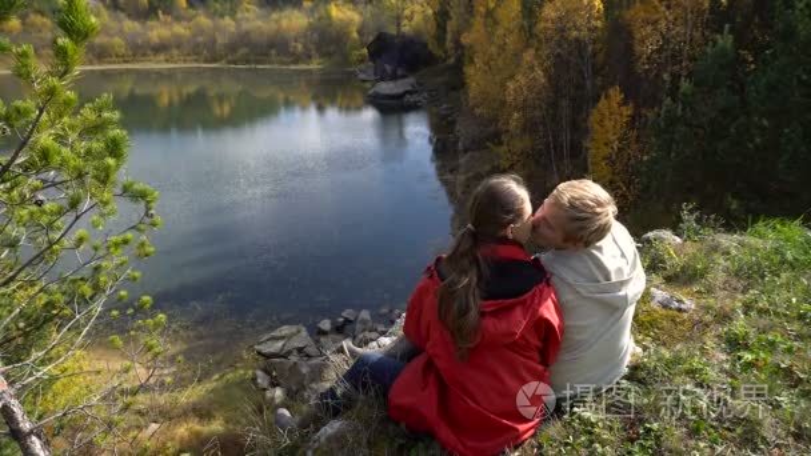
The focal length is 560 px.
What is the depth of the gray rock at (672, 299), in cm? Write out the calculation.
Endpoints: (649, 292), (694, 308)
Actual size ≈ 36.1 cm
Size in pixels = √((694 - 649)² + (308 - 292)²) = 48 px
Distance = focal length · actual size / size in pixels = 560 · 36.1 / 48 = 421.2 cm
